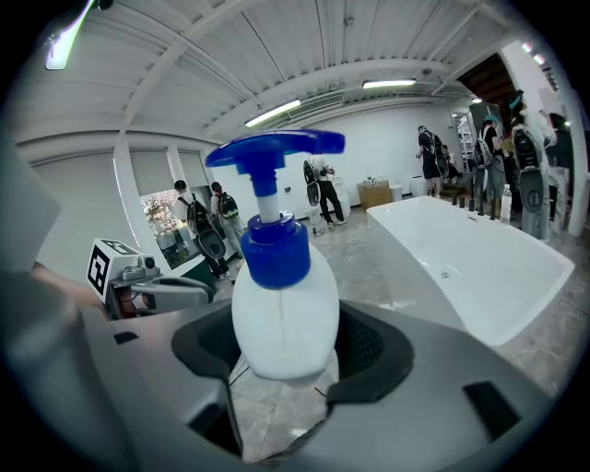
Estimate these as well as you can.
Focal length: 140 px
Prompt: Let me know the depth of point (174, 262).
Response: roughly 203.9 centimeters

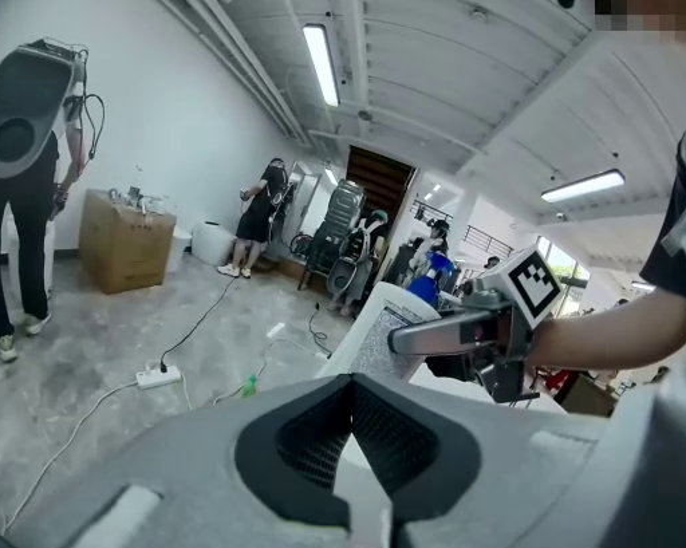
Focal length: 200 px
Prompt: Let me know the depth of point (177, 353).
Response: roughly 100.1 centimeters

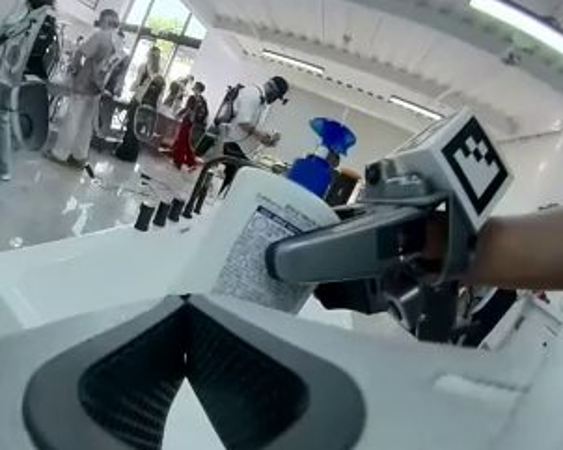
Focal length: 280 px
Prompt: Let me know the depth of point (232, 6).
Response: roughly 376.6 centimeters

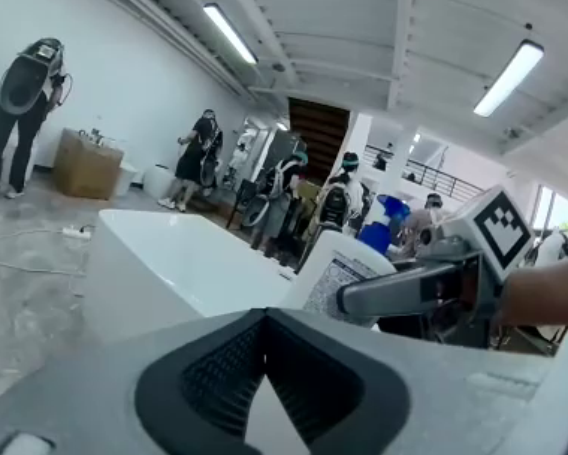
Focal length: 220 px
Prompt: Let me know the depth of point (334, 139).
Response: roughly 444.4 centimeters

